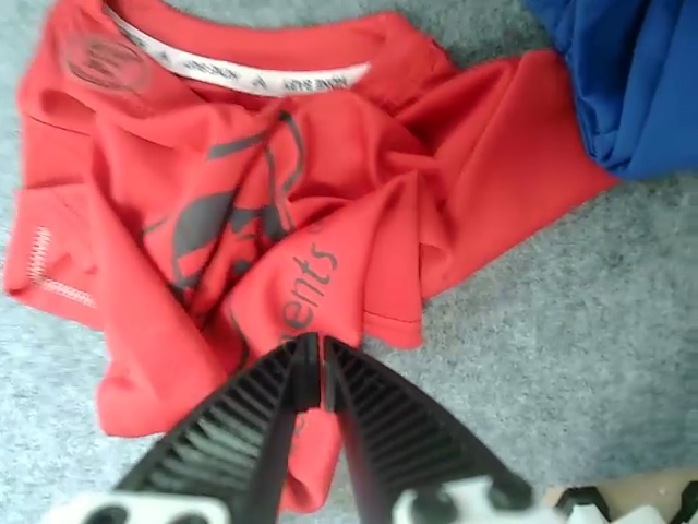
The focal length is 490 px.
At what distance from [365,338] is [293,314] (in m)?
0.046

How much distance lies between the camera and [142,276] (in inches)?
7.48

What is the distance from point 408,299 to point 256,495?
11.5 centimetres

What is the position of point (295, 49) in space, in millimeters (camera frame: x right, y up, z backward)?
(-21, 85, -196)

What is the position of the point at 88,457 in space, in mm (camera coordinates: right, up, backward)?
(-140, -106, -268)

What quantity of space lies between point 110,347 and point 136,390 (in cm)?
2.1

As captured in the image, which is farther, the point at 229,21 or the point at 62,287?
the point at 62,287

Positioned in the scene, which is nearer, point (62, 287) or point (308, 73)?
point (308, 73)

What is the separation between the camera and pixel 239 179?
0.185m

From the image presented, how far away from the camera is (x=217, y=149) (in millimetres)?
174

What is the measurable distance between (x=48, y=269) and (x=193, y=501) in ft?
0.665

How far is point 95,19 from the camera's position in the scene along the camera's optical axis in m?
0.196

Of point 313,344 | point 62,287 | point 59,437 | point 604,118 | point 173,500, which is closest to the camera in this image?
point 173,500

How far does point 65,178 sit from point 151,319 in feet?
0.275

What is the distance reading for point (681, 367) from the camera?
21.4 cm

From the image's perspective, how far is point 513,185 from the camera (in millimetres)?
179

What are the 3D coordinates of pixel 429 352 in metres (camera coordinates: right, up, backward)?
(0.038, -0.041, -0.227)

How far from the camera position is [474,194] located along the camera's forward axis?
177 millimetres

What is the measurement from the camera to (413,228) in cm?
16.8

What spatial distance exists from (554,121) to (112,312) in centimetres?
18.0

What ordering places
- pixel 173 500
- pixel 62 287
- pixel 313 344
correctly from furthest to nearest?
pixel 62 287, pixel 313 344, pixel 173 500

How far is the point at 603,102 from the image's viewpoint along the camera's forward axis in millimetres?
169

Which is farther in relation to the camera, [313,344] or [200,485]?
[313,344]
